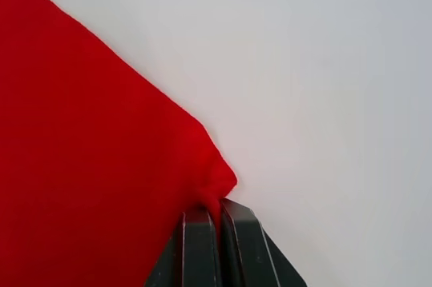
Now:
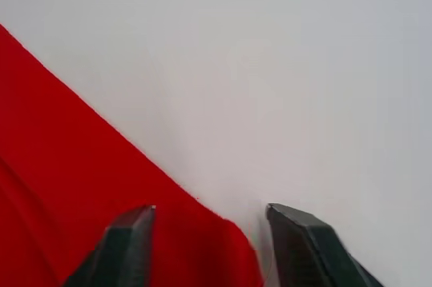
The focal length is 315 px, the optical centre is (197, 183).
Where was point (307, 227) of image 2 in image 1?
on the gripper
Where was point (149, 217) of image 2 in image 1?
on the gripper
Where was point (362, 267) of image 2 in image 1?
on the gripper
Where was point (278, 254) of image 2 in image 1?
on the gripper
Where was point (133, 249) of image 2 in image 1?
on the gripper
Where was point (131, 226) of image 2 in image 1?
on the gripper
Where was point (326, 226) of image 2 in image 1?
on the gripper
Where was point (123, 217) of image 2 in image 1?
on the gripper
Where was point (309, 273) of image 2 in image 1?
on the gripper
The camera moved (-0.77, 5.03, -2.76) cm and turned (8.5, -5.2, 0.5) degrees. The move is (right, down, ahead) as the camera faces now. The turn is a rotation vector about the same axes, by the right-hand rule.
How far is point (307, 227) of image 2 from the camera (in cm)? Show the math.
In image 1: it moves with the camera, so can't triangulate
Depth ≈ 7.4 cm
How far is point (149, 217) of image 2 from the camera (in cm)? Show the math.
In image 1: it moves with the camera, so can't triangulate
Depth ≈ 8.6 cm
